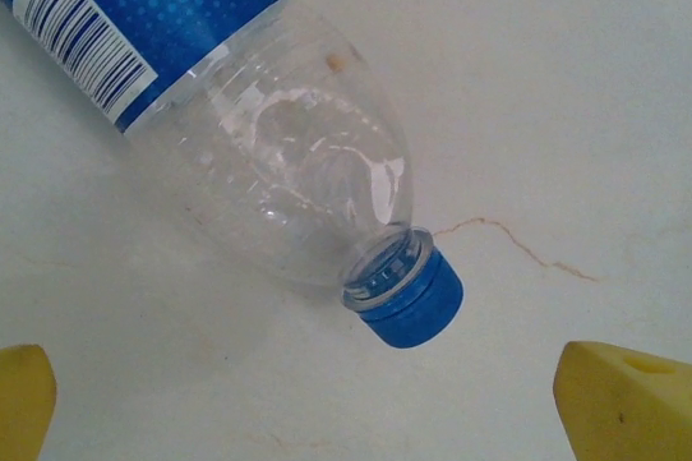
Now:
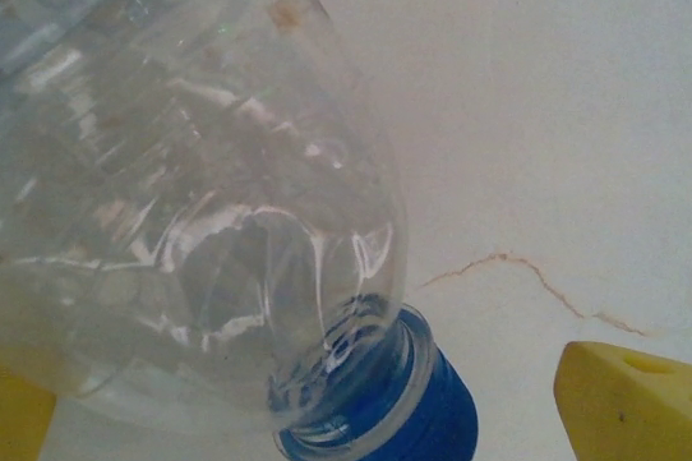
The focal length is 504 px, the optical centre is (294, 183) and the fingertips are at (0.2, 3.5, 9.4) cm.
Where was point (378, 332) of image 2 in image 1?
[399, 234]
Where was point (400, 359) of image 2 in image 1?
[412, 249]
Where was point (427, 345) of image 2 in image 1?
[429, 243]
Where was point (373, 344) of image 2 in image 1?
[395, 239]
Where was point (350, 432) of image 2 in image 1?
[383, 290]
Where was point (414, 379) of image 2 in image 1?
[420, 258]
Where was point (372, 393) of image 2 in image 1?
[394, 268]
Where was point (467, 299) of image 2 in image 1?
[458, 247]
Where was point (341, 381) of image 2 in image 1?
[375, 259]
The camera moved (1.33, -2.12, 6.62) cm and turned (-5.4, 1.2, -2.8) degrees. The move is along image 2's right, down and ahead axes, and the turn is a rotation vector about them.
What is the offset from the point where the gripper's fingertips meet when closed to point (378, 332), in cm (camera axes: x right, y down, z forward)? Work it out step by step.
In image 1: (399, 234)
Lens distortion: small
Corrected for the turn = (399, 234) rotated by (5.4, -1.2, 2.8) degrees = (386, 191)
Disparity in y = 191 − 332 = -141 px
Pixels from centre = 191 − 183 = 8 px
Depth = (focal length × move down − pixels from centre × move ahead) ÷ disparity = (504 × (-2.12) − 8 × 6.62) ÷ (-141) = (-1068.48 − 52.96) ÷ (-141) = -1121.44 ÷ (-141) = 8.0 cm
Right of the camera = (x − centre x) × depth ÷ focal length = (378 − 294) × 8.0 ÷ 504 = 1.3 cm
Down from the camera = (y − centre y) × depth ÷ focal length = (332 − 183) × 8.0 ÷ 504 = 2.4 cm
From the fingertips = (right, down, depth) − fingertips = (1.3, 2.4, 8.0) − (0.2, 3.5, 9.4) = (1.1, -1.1, -1.4) cm
Between the fingers? maybe
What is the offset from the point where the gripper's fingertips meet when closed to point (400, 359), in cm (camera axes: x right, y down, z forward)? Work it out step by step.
In image 1: (412, 249)
Lens distortion: small
Corrected for the turn = (412, 249) rotated by (5.4, -1.2, 2.8) degrees = (398, 206)
Disparity in y = 206 − 359 = -153 px
Pixels from centre = 206 − 183 = 23 px
Depth = (focal length × move down − pixels from centre × move ahead) ÷ disparity = (504 × (-2.12) − 23 × 6.62) ÷ (-153) = (-1068.48 − 152.26) ÷ (-153) = -1220.74 ÷ (-153) = 8.0 cm
Right of the camera = (x − centre x) × depth ÷ focal length = (400 − 294) × 8.0 ÷ 504 = 1.7 cm
Down from the camera = (y − centre y) × depth ÷ focal length = (359 − 183) × 8.0 ÷ 504 = 2.8 cm
From the fingertips = (right, down, depth) − fingertips = (1.7, 2.8, 8.0) − (0.2, 3.5, 9.4) = (1.5, -0.7, -1.4) cm
Between the fingers? maybe
